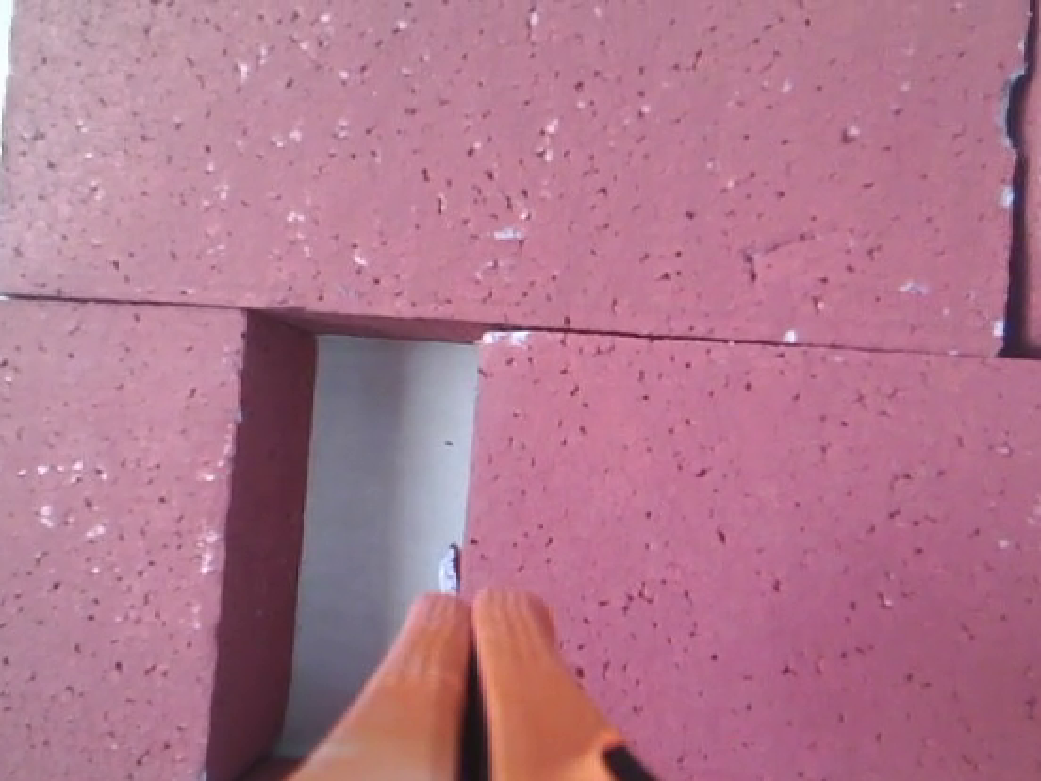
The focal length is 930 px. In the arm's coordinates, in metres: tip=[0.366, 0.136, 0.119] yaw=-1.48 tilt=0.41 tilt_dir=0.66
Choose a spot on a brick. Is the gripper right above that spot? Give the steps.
Brick: at (95, 463)
Going straight down, the gripper lands at: (560, 548)
Error right in the image: about -0.116 m
Error up in the image: about 0.016 m
Image right, in the arm's axes = (cos(yaw), sin(yaw)) = (cos(-1.48), sin(-1.48)) = (0.091, -0.996)
Image up, in the arm's axes = (-sin(yaw), cos(yaw)) = (0.996, 0.091)
Move = error right * image right + error up * image up = -0.116 * (0.091, -0.996) + 0.016 * (0.996, 0.091) = (0.005, 0.117) m
Goal = tip + move = (0.366, 0.136) + (0.005, 0.117) = (0.371, 0.253) m
Distance to move = sqrt(0.005^2 + 0.117^2) = 0.117 m
Lined up (within 0.02 m)? 0.117 >= 0.02, so no
